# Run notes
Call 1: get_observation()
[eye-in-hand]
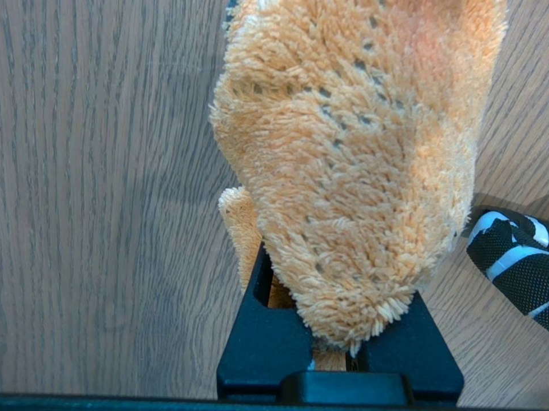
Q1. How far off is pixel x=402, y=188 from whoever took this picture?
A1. 7.4 centimeters.

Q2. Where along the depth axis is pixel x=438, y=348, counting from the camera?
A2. 7.4 centimeters.

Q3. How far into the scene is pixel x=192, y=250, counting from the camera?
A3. 28.8 centimeters.

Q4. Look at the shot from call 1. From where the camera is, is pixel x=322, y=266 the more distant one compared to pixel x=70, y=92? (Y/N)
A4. N.

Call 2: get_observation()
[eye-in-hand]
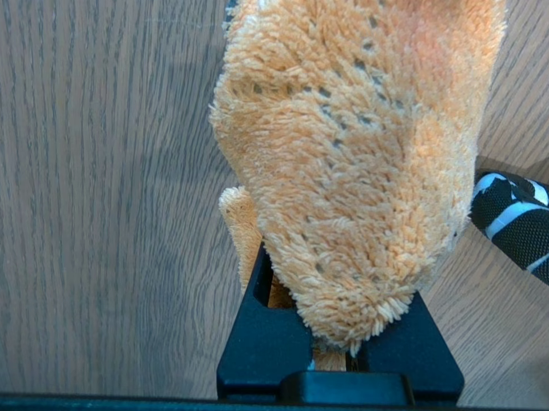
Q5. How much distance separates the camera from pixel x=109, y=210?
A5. 29.0 centimeters.

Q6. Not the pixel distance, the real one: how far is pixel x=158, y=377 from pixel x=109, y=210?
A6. 20.7 centimeters.

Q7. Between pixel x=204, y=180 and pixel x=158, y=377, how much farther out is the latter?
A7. 12.0 centimeters.

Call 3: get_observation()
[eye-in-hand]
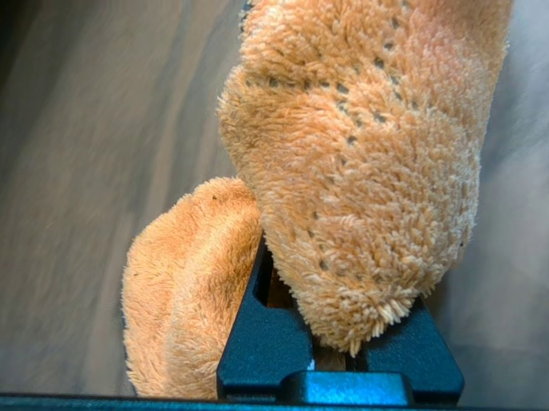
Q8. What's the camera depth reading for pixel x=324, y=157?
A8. 7.3 centimeters.

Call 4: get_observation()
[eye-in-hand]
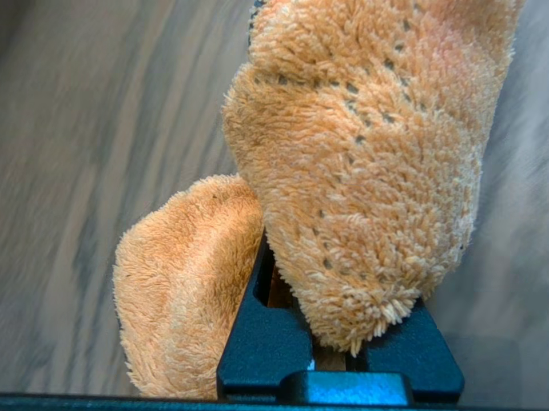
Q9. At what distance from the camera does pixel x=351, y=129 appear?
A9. 7.1 centimeters.

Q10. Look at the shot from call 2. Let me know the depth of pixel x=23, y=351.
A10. 37.9 centimeters.

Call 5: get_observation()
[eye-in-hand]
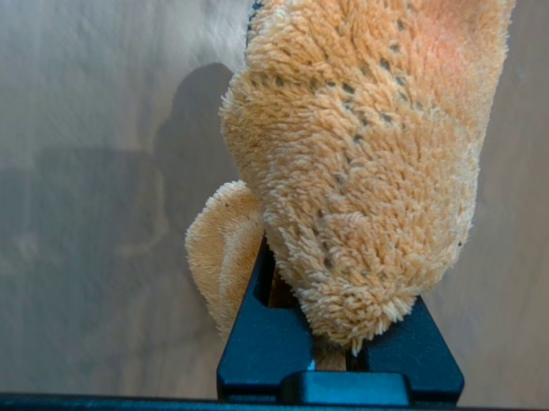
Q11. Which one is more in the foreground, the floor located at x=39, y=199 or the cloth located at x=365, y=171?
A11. The cloth.

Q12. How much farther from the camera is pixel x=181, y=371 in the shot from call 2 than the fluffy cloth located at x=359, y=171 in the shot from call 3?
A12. 31.6 centimeters.

